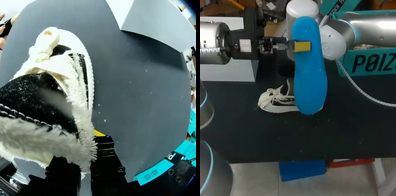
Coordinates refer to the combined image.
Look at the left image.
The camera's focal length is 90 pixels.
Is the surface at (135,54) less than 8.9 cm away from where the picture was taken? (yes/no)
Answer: No
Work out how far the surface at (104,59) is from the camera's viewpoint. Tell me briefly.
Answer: Looks like 14.8 cm.
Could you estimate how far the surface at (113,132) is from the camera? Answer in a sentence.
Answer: The depth is 15.0 cm.
